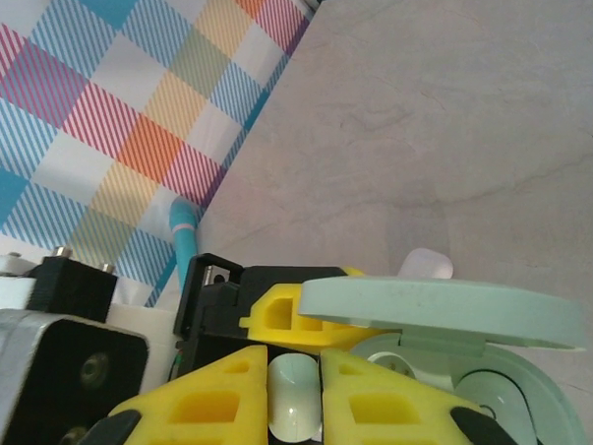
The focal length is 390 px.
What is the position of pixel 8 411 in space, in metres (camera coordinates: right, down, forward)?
(-0.060, 0.039, 0.079)

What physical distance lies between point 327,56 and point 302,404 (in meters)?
0.626

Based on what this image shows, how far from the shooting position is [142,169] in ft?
2.142

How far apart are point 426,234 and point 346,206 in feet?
0.371

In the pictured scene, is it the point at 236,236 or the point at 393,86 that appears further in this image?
the point at 236,236

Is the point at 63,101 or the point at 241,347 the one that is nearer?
the point at 241,347

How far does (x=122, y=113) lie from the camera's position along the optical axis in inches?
24.12

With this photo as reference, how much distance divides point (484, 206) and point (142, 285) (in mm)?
587

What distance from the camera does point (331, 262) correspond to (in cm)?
44.2

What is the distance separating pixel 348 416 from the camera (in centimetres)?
6.2

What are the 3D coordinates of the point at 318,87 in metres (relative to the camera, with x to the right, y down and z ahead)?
(0.034, -0.214, 0.613)

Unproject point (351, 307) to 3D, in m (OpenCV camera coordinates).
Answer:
(0.011, 0.017, 0.079)

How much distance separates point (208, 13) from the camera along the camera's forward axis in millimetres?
662

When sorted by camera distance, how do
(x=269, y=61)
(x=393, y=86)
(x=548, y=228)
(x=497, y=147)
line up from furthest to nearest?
(x=269, y=61) > (x=393, y=86) > (x=497, y=147) > (x=548, y=228)

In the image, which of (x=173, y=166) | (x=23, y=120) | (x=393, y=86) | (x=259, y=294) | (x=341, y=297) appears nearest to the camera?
(x=341, y=297)

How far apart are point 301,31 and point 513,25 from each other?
468 mm

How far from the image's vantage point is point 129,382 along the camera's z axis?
0.362ft

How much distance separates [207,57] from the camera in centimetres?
67.7

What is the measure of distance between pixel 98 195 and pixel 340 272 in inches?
23.68

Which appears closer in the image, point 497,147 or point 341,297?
point 341,297

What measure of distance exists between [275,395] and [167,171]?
0.645 m

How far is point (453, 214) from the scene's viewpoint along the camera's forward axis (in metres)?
0.367

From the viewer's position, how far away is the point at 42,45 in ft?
1.736
